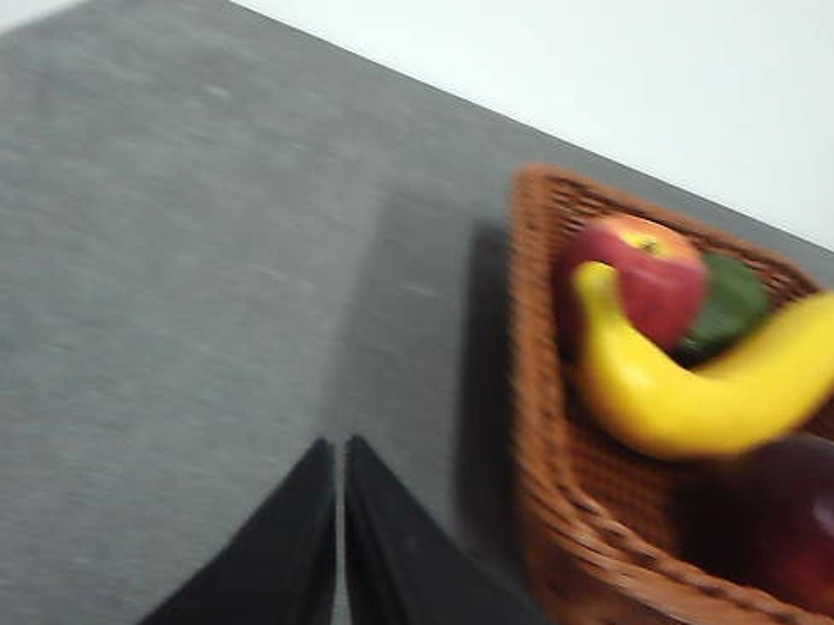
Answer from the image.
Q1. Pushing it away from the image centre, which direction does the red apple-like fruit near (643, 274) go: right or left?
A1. right

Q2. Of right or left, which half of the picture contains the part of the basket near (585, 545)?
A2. right

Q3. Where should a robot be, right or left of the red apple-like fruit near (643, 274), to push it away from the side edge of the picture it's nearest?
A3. right

